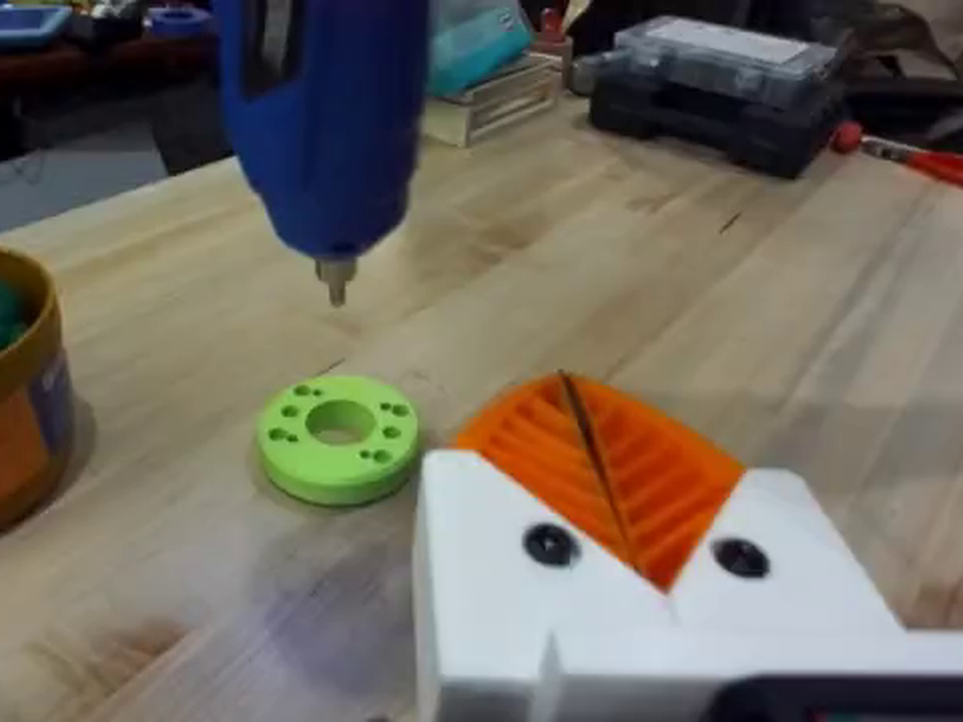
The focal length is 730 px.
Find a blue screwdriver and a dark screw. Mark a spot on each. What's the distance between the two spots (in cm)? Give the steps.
Blue screwdriver: pixel (324, 59), depth ≈ 14.5 cm
Dark screw: pixel (550, 548), depth ≈ 14.5 cm
Offset across the image ≈ 10.7 cm
Depth offset = 14.5 - 14.5 = 0.0 cm
Distance = √(offset across the image² + depth offset²) = √(10.7² + 0.0²) = 10.7 cm
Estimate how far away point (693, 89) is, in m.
0.773
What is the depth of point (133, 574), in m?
0.342
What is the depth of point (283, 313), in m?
0.518
